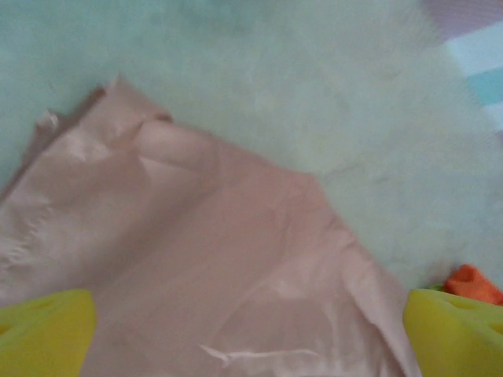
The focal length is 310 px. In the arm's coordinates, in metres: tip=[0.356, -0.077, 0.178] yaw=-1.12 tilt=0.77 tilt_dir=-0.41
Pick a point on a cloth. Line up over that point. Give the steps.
Cloth: pixel (236, 259)
Where the gripper would land: (122, 245)
Offset right in the picture ~ 0.095 m
Offset up in the picture ~ -0.022 m
Picture right, in the arm's axes = (cos(yaw), sin(yaw)) = (cos(-1.12), sin(-1.12)) = (0.436, -0.900)
Picture up, in the arm's axes = (-sin(yaw), cos(yaw)) = (0.900, 0.436)
Move = offset right * picture right + offset up * picture up = 0.095 * (0.436, -0.900) + (-0.022) * (0.900, 0.436) = (0.022, -0.095) m
Target = tip + move = (0.356, -0.077) + (0.022, -0.095) = (0.378, -0.172) m
Distance to move = sqrt(0.022**2 + (-0.095)**2) = 0.098 m
Lined up already (within 0.02 m)? 0.098 >= 0.02, so no
